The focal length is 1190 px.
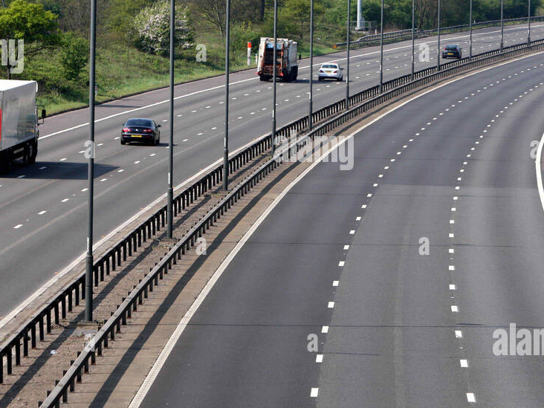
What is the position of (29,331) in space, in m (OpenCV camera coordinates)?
(-5.62, 2.95, 27.83)

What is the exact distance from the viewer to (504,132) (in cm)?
7192

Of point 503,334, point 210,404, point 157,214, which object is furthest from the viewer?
point 157,214

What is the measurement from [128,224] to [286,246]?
20.8 ft

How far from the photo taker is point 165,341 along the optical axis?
2915 centimetres

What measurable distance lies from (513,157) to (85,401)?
42.5 metres

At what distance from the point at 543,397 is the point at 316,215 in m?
22.3

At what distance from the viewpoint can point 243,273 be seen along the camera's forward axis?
36.7m

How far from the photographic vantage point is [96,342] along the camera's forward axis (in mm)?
27069

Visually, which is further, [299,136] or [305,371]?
[299,136]

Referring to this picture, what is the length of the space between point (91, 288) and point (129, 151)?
33514 mm

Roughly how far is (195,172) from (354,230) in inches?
535

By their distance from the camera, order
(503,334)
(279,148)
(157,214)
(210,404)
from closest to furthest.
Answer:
(210,404) → (503,334) → (157,214) → (279,148)

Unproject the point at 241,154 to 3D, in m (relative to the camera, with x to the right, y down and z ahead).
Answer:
(-1.46, -2.33, 56.59)

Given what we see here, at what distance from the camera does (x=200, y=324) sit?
101ft

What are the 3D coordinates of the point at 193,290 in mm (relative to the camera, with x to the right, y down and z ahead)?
(-2269, 2497, 34582)

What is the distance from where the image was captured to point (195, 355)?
91.6ft

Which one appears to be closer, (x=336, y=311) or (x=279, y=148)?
(x=336, y=311)

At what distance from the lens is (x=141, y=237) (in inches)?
1574

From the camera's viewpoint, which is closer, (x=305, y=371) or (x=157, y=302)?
(x=305, y=371)

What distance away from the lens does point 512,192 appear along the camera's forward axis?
53.2 meters

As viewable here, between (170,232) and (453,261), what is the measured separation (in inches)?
374

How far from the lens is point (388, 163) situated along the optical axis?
6043cm
